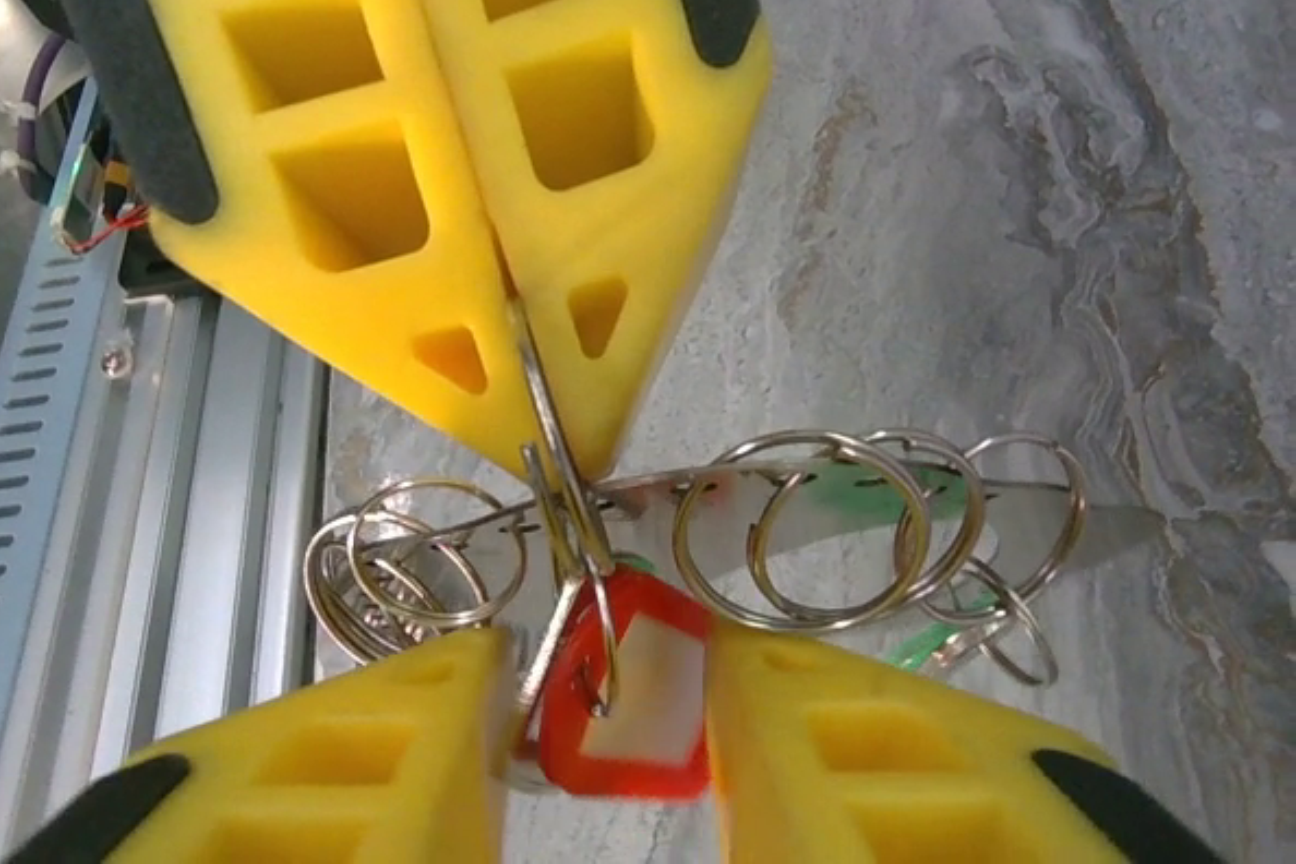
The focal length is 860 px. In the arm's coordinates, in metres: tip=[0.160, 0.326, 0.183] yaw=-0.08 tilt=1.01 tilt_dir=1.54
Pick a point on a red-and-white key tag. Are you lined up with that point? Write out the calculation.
Red-and-white key tag: pixel (627, 703)
Spot straight below the gripper: (610, 663)
Offset right in the image ≈ 0.001 m
Offset up in the image ≈ -0.004 m
Image right, in the arm's axes = (cos(yaw), sin(yaw)) = (cos(-0.08), sin(-0.08)) = (0.997, -0.080)
Image up, in the arm's axes = (-sin(yaw), cos(yaw)) = (0.080, 0.997)
Move = offset right × image right + offset up × image up = 0.001 × (0.997, -0.080) + (-0.004) × (0.080, 0.997) = (0.001, -0.004) m
New position = tip + move = (0.160, 0.326) + (0.001, -0.004) = (0.161, 0.322) m
Length of the move = √(0.001² + (-0.004)²) = 0.004 m
Lined up (within 0.02 m)? 0.004 < 0.02, so yes
